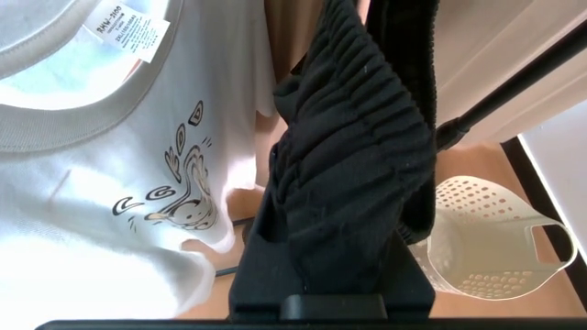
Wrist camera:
Need depth of the point at (243, 14) from the camera. Give it in cm. No need to be exact. Digits only. Answer: 33
In this image, is the point at (61, 291) over 50 cm away from the camera? Answer: no
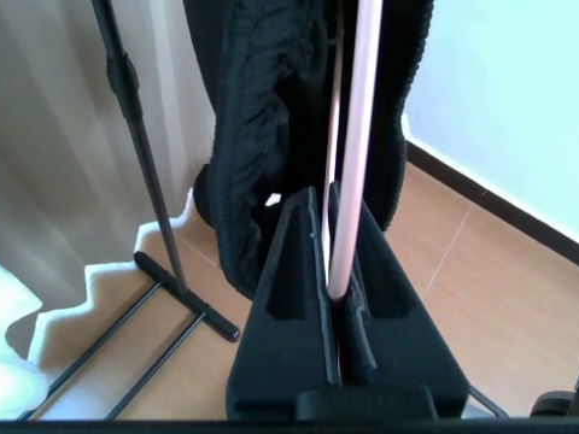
Need depth of the point at (556, 226) from the camera. Give it in cm. No need to be exact. Digits only. Answer: 129
In this image, is the point at (485, 248) over 58 cm away from the camera? Answer: yes
